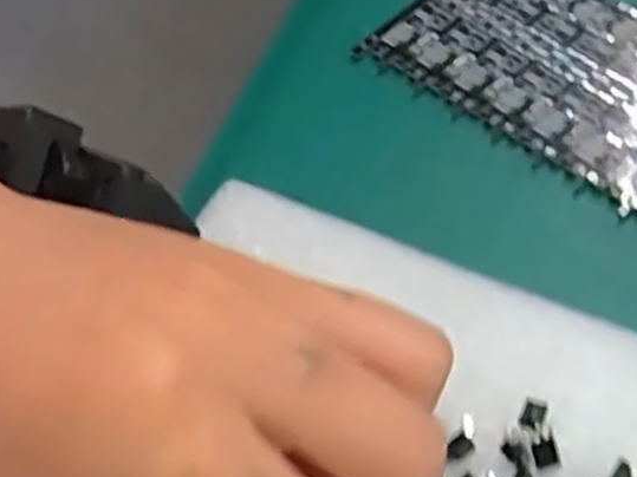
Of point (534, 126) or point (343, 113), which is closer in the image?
point (534, 126)

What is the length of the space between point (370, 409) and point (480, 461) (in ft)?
0.20

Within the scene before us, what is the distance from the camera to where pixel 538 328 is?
219mm

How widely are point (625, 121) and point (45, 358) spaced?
0.635 ft

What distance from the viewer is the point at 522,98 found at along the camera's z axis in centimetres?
28.2

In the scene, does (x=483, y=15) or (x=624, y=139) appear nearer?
(x=624, y=139)

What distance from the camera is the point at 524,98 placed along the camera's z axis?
0.28 m

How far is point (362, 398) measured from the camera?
152 mm

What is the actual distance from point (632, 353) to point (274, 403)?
0.348 ft

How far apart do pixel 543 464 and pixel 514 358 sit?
2.8cm

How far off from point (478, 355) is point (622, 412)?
37 millimetres

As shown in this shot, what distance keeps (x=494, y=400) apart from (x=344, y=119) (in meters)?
0.13

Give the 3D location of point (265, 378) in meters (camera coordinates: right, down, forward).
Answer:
(-0.008, 0.022, 0.145)

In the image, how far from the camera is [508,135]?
27.5cm

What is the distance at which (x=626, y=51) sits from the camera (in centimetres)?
28.9

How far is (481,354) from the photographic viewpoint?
8.50 inches

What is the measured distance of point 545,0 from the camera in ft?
1.01

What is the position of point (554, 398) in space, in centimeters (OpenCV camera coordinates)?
(5.6, 3.8, 20.7)

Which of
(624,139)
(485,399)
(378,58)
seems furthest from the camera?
(378,58)

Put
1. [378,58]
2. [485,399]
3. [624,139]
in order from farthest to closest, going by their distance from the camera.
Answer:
[378,58]
[624,139]
[485,399]

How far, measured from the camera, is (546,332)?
0.22 metres

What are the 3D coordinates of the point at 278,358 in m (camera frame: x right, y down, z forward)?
(-0.006, 0.019, 0.146)
